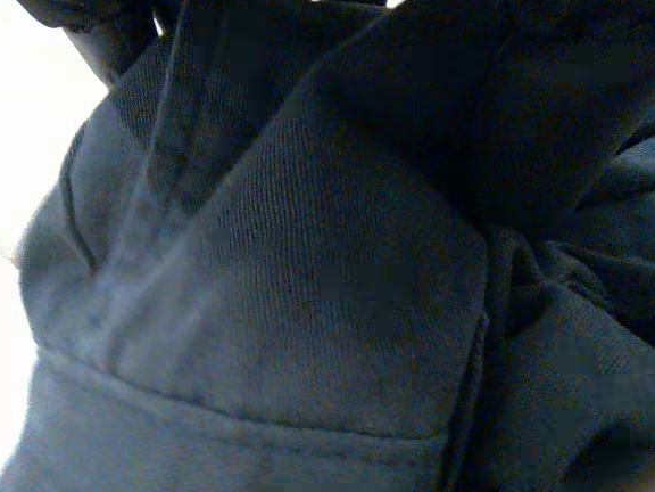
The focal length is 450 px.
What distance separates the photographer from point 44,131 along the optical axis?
499 millimetres

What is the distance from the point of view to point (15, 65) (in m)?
0.47

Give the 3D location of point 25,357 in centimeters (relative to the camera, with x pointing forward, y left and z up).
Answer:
(46.8, 31.4, -11.6)

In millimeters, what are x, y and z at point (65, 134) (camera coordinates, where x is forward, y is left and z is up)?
(505, 293, 124)

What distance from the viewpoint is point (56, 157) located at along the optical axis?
510mm

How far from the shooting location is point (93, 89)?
19.65 inches

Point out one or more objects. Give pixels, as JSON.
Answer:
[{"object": "navy cloth", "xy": [316, 290]}]

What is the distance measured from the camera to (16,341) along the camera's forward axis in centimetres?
47.1

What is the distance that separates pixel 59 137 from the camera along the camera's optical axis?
19.85 inches

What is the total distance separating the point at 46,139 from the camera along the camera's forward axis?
0.50 metres

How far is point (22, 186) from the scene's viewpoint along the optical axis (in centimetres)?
51.0
